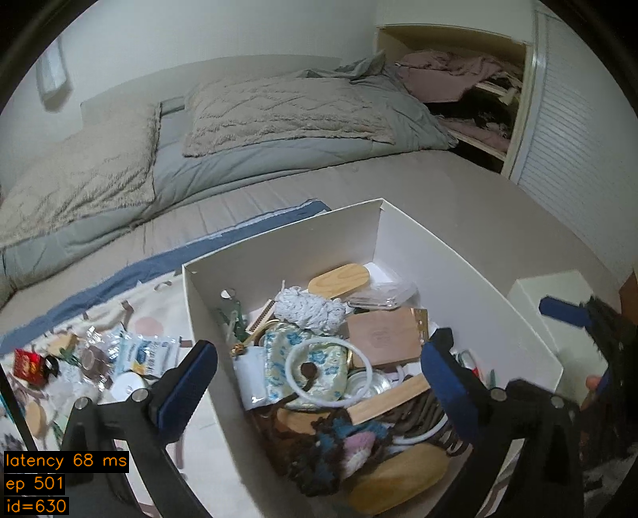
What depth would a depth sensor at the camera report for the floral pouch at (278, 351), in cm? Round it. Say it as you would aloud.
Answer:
Twenty-three centimetres.
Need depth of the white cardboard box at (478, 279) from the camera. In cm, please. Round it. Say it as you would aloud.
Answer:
Twenty-one centimetres.
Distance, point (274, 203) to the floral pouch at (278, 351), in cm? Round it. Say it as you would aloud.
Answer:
Forty centimetres.
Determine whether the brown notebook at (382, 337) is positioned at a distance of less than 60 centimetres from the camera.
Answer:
Yep.
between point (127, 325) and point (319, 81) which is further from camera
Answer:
Point (319, 81).
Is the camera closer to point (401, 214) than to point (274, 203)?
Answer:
Yep.
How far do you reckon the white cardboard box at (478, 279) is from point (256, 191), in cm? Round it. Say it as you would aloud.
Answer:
Fifty-five centimetres.
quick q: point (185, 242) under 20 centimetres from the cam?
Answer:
Nope.
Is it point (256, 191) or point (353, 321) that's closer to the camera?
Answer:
Point (353, 321).
